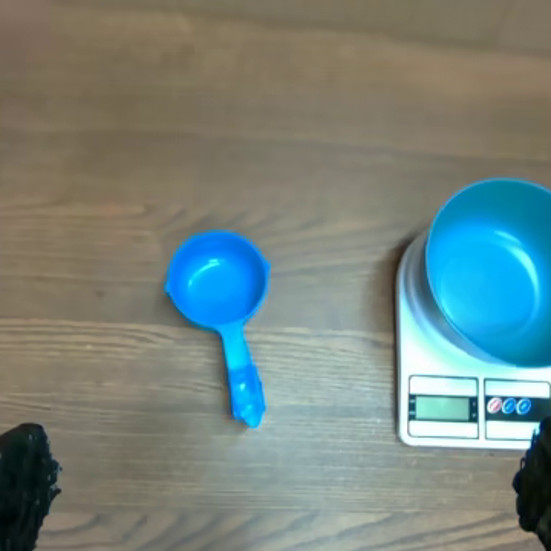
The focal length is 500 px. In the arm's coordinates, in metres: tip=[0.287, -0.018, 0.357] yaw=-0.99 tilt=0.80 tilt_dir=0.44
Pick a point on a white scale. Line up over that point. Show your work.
White scale: pixel (473, 403)
Where the gripper would land: (231, 449)
Offset right in the image ≈ 0.220 m
Offset up in the image ≈ 0.043 m
Image right, in the arm's axes = (cos(yaw), sin(yaw)) = (cos(-0.99), sin(-0.99)) = (0.549, -0.836)
Image up, in the arm's axes = (-sin(yaw), cos(yaw)) = (0.836, 0.549)
Move = offset right × image right + offset up × image up = 0.220 × (0.549, -0.836) + 0.043 × (0.836, 0.549) = (0.157, -0.160) m
New position = tip + move = (0.287, -0.018) + (0.157, -0.160) = (0.444, -0.178) m
Length of the move = √(0.157² + (-0.160)²) = 0.224 m
Lined up already (within 0.02 m)? 0.224 ≥ 0.02, so no
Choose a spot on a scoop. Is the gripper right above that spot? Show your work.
Scoop: pixel (219, 265)
Where the gripper would land: (231, 449)
Offset right in the image ≈ -0.021 m
Offset up in the image ≈ 0.169 m
Image right, in the arm's axes = (cos(yaw), sin(yaw)) = (cos(-0.99), sin(-0.99)) = (0.549, -0.836)
Image up, in the arm's axes = (-sin(yaw), cos(yaw)) = (0.836, 0.549)
Move = offset right × image right + offset up × image up = -0.021 × (0.549, -0.836) + 0.169 × (0.836, 0.549) = (0.130, 0.110) m
New position = tip + move = (0.287, -0.018) + (0.130, 0.110) = (0.417, 0.092) m
Length of the move = √(0.130² + 0.110²) = 0.170 m
Lined up (within 0.02 m)? 0.170 ≥ 0.02, so no
